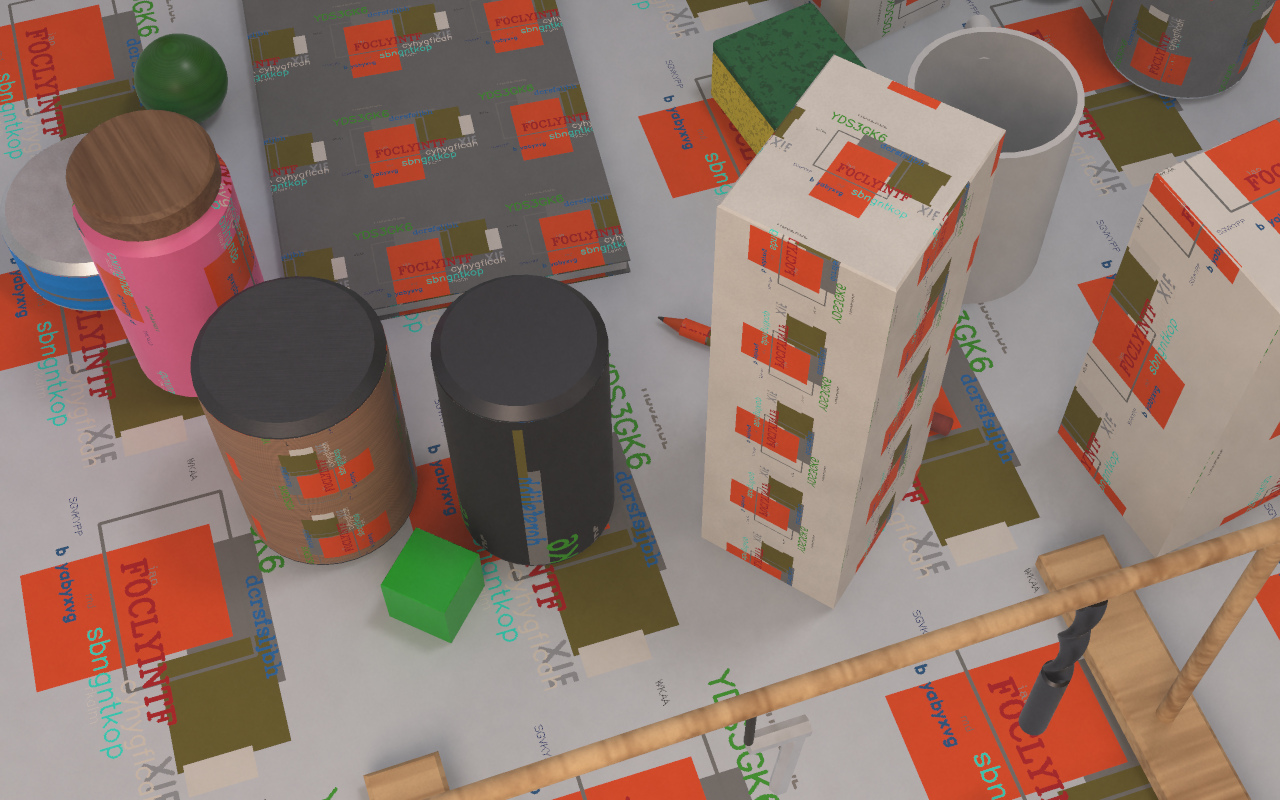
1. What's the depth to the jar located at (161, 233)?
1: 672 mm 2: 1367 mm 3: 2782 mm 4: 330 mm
1: 672 mm
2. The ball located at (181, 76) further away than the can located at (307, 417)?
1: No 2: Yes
2: Yes
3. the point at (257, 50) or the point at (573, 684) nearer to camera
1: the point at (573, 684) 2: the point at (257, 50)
1: the point at (573, 684)
